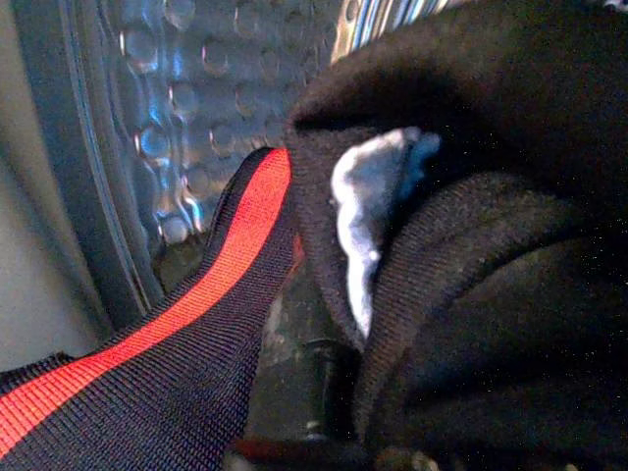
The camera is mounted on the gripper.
### distance camera point (55, 451)
Report lengths in mm. Answer in JSON.
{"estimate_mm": 76}

### How far does the camera sit from point (228, 410)? Report lengths in mm. Answer in JSON.
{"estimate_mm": 81}

### What depth would a depth sensor at the camera report for point (119, 429)? Report lengths in mm. Answer in JSON.
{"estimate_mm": 77}

### Point (201, 365) — depth? Report lengths in mm. Answer in JSON.
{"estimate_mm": 88}

### How far is point (144, 426) from where the picture was taken? Report lengths in mm. Answer in JSON.
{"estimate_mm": 78}

### Tell me the distance from the camera to point (158, 422). Report lengths in mm. Answer in JSON.
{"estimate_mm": 78}

### Distance from camera to point (117, 379): does it exceed 39mm? Answer in JSON.
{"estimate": true}

